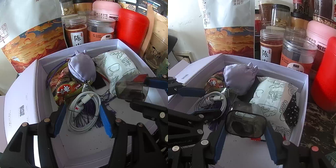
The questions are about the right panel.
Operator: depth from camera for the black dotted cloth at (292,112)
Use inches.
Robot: 6 in.
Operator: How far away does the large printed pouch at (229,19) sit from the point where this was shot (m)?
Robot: 0.20 m.
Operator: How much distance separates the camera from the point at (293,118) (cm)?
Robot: 15 cm.
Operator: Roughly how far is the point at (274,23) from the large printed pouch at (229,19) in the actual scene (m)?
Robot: 0.15 m.
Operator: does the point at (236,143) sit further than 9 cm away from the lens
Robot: Yep.
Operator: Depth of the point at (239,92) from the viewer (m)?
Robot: 0.19 m.
